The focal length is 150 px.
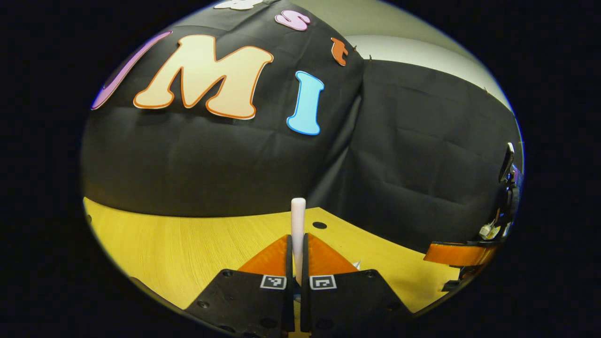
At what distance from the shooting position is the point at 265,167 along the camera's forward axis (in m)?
0.477

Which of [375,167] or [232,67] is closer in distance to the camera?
[232,67]

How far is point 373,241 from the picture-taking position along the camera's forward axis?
15.70 inches

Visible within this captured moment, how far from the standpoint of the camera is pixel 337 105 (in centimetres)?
62.2

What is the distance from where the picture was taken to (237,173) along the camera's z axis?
416 mm

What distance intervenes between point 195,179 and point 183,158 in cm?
7.3

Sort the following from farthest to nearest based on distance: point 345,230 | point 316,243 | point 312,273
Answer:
1. point 345,230
2. point 316,243
3. point 312,273

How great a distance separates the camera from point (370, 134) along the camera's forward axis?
71.0 centimetres

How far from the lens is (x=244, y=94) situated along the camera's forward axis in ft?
1.131

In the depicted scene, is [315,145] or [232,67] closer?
[232,67]

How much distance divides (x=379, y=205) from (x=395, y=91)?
698 mm

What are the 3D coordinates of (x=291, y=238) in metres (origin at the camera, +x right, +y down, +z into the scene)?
(-0.009, 0.067, 0.126)

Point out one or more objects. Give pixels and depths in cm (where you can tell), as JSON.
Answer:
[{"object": "toothbrush", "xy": [298, 225], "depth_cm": 12.0}, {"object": "tabletop", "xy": [178, 249]}]

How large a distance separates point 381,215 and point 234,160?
0.703m

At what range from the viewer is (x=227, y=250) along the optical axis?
28.4 cm

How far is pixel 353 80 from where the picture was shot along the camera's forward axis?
66.0 centimetres

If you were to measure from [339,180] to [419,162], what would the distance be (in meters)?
0.428

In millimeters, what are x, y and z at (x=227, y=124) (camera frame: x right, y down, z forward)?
(-201, -152, 351)
